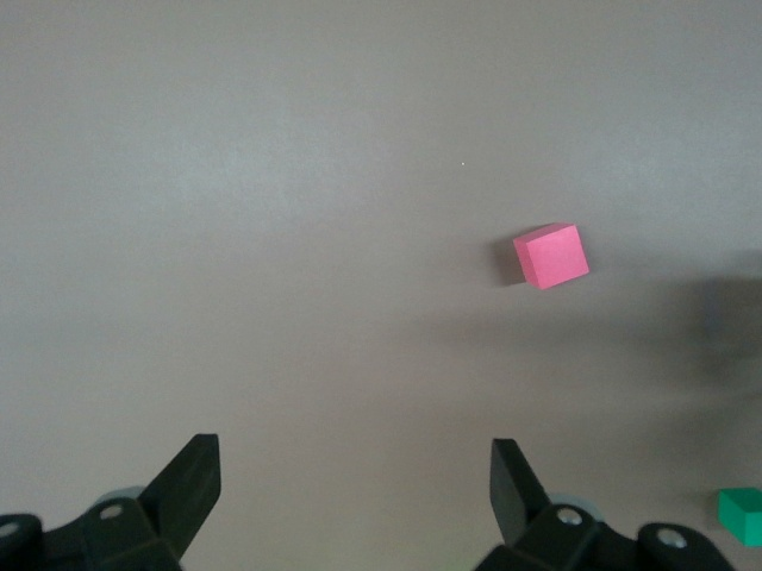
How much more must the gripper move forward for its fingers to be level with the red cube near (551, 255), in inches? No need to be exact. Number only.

15

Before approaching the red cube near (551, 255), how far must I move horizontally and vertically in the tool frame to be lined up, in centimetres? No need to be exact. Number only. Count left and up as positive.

(-20, 7)

